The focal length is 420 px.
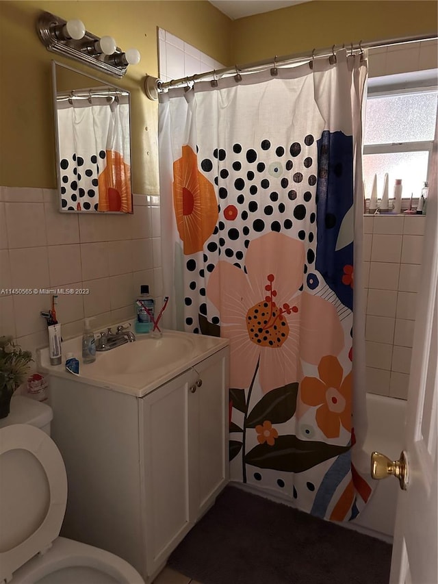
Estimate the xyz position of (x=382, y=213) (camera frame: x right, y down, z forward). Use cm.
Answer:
(95, -46, 244)

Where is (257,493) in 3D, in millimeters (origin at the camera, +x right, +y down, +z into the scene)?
(201, 1044, 2180)

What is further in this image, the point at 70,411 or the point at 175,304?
the point at 175,304

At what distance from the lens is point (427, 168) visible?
240cm

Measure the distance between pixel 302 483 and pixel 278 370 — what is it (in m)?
0.56

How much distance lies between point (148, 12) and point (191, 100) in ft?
1.58

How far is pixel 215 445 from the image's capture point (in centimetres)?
203

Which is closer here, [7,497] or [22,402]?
[7,497]

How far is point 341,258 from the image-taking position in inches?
69.4

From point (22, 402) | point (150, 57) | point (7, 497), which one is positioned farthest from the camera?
point (150, 57)

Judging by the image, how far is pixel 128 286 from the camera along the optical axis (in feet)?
6.88

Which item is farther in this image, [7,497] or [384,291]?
[384,291]

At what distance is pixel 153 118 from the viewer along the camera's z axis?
7.09ft

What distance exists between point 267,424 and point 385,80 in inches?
78.6

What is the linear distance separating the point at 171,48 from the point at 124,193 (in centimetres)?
87

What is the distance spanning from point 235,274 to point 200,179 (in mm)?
498

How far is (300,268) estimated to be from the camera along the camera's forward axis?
1883 mm

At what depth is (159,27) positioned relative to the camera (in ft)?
6.97

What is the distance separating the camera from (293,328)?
6.41 ft

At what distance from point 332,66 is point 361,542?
2.03m

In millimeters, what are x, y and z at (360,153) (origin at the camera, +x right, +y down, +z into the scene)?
(569, -559, 1689)

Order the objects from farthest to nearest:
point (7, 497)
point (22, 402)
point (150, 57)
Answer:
point (150, 57)
point (22, 402)
point (7, 497)

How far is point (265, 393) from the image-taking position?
2.07 m
